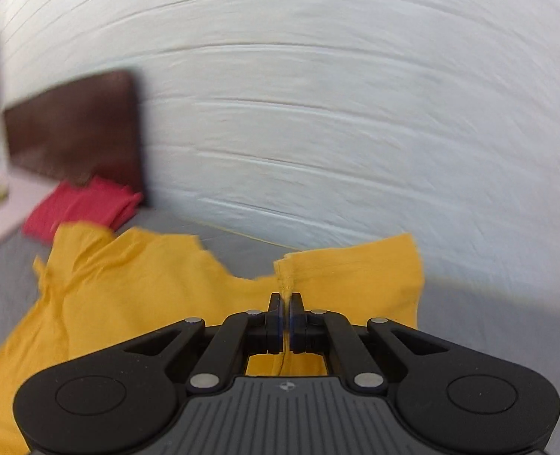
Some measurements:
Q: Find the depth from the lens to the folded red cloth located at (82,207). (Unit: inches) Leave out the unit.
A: 14.0
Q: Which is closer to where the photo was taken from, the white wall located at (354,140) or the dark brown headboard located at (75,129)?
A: white wall
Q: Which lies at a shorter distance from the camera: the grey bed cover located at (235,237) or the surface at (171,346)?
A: surface at (171,346)
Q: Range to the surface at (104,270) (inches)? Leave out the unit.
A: 9.1
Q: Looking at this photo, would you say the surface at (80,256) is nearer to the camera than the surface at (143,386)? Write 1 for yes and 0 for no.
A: 0
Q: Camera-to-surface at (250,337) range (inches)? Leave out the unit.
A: 3.3
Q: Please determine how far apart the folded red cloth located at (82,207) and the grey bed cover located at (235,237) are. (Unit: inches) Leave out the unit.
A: 10.2
